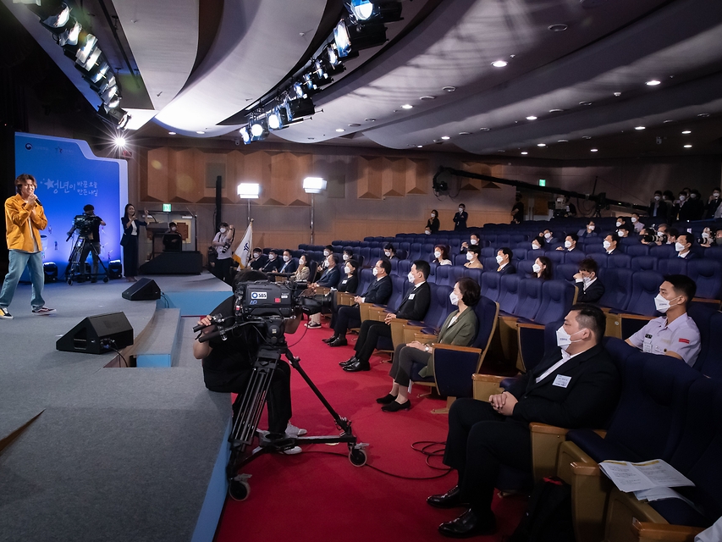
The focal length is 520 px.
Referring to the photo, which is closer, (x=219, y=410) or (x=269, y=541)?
(x=269, y=541)

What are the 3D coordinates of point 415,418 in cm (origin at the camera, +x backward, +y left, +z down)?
(-380, -40, 108)

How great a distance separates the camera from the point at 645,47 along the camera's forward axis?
6730mm

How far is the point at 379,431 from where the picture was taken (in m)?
3.53

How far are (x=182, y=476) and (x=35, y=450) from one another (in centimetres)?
73

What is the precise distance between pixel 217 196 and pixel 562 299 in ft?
36.0

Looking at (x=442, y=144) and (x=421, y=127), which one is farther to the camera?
(x=442, y=144)

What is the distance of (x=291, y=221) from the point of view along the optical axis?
15289 millimetres

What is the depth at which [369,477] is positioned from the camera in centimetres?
286

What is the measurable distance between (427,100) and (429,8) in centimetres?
280

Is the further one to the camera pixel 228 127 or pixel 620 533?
pixel 228 127

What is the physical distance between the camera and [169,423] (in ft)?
8.17

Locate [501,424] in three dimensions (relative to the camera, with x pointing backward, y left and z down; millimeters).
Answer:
(-2369, -640, 701)

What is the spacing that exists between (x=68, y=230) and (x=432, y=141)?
8745mm

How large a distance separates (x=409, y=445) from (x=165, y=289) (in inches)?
228

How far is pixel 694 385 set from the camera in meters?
1.85

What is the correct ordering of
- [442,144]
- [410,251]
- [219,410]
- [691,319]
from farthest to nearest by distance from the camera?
[442,144] > [410,251] > [691,319] > [219,410]

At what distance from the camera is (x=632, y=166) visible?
17.4 metres

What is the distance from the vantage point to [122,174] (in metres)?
10.1

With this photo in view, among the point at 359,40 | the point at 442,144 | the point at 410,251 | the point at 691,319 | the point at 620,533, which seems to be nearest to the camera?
the point at 620,533

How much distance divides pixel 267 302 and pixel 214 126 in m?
10.1

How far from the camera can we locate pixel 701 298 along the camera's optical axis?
5192 mm

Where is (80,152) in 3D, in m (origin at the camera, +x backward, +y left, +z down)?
(-9.26, 5.08, -2.15)
